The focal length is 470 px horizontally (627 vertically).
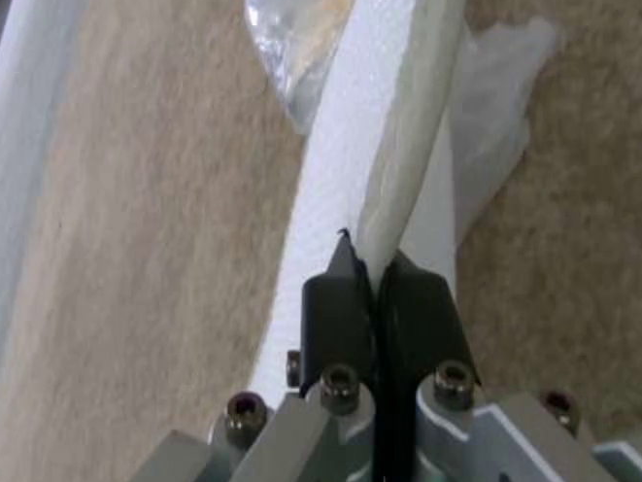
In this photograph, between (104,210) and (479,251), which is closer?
(479,251)

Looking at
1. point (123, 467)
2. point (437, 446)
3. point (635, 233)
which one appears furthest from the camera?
point (123, 467)

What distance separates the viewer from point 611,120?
15.5 centimetres

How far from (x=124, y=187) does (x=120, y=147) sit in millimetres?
53

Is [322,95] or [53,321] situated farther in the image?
[53,321]

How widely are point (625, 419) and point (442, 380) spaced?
0.245ft

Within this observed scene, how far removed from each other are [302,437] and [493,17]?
0.172 m

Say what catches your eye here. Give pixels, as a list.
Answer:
- slipper [371,139]

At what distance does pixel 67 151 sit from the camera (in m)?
0.672

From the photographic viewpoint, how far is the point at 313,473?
0.246 ft

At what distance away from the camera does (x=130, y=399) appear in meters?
0.344

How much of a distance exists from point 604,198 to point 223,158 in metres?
0.246

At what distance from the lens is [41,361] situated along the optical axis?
0.522 metres

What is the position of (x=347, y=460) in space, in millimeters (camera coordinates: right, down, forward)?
(5, 31, 87)

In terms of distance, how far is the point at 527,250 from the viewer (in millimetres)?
163

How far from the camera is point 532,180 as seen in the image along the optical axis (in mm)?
169

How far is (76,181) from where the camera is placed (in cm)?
59.4

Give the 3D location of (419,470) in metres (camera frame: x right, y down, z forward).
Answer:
(0.020, 0.035, 0.093)
